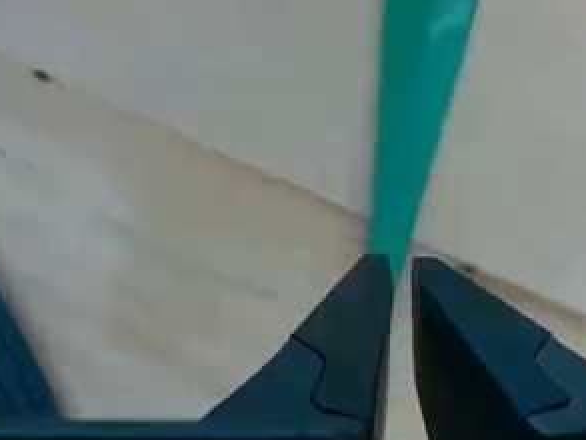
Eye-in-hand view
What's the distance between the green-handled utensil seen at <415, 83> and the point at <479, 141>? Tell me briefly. Estimated: 0.8 in.
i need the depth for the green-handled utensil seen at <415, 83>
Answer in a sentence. The depth is 5.6 in.
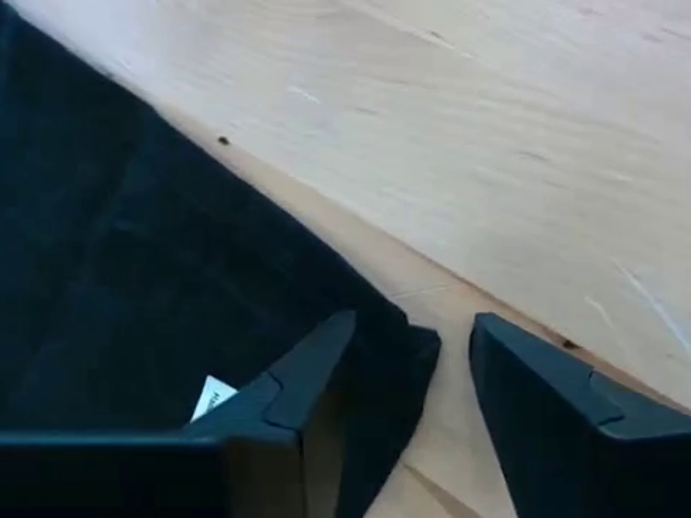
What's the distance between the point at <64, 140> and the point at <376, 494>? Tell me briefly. Estimated: 5.5 in.
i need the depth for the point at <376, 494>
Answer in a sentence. The depth is 4.4 in.
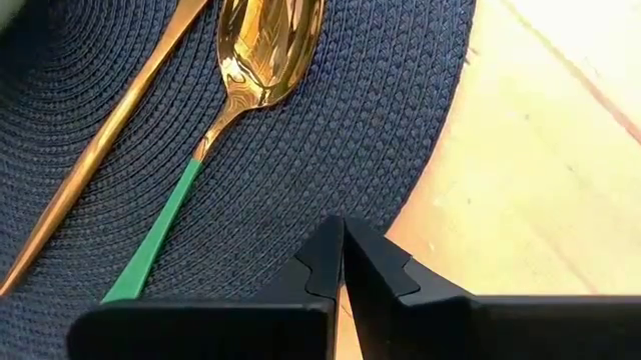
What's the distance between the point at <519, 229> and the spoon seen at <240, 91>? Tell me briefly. Estimated: 4.7 in.
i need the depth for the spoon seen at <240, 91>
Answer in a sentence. The depth is 5.1 in.
